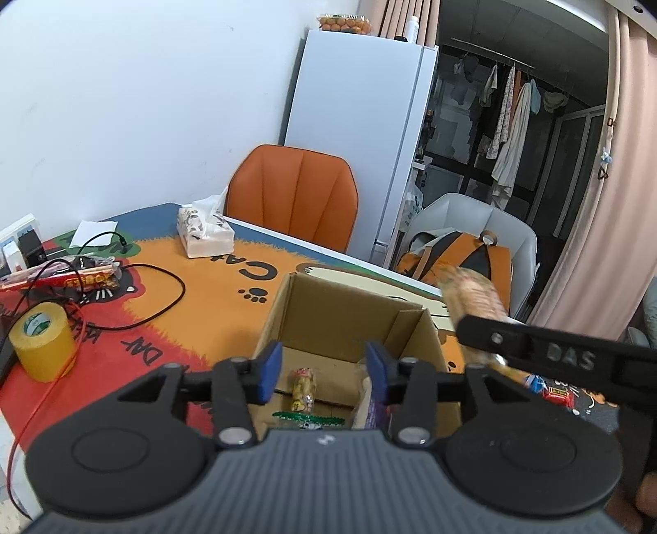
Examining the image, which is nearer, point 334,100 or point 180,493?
point 180,493

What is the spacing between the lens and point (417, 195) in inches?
70.43

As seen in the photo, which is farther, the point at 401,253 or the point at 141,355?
the point at 401,253

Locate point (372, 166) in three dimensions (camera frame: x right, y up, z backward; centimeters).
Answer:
(18.1, 41.4, -113.1)

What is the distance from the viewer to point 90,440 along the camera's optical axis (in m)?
0.05

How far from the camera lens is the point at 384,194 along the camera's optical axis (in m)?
1.16

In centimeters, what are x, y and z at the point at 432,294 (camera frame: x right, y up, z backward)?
(21.2, -4.0, -58.5)

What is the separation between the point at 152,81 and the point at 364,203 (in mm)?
885

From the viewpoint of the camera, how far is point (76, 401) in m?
0.21

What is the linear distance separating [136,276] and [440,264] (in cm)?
76.8

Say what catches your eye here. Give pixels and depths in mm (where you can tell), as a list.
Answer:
- yellow tape roll (43,347)
- tissue pack (205,232): 500 mm
- orange chair (294,197): 1130 mm
- open cardboard box (329,316): 331 mm
- small peanut snack pack (303,388): 278 mm

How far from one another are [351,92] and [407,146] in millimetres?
303

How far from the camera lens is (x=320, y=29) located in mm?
984

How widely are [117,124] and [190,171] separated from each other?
0.31m

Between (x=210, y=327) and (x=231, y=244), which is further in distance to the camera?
(x=231, y=244)

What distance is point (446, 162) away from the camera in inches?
116.60

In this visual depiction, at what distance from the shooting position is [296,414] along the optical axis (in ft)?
0.81

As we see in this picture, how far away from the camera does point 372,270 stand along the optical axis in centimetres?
62.3
